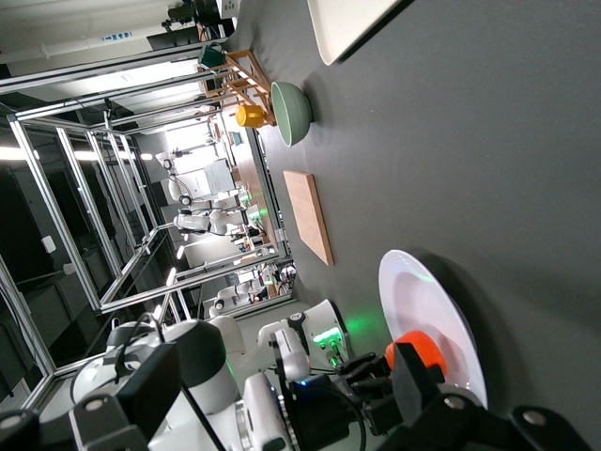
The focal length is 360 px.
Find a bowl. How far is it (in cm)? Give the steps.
Location: (291, 103)
Edge pixels: (285, 83), (300, 140)
Size in pixels = sqrt((300 - 285)**2 + (140 - 83)**2) = 59 px
True size ~ 11.3 cm
Depth = focal length * true size / size in pixels = 360 * 11.3 / 59 = 68.9 cm
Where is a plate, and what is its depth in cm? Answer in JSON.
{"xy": [416, 304], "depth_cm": 48.4}
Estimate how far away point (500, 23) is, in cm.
24.5
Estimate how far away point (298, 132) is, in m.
0.723
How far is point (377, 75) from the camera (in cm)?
43.0
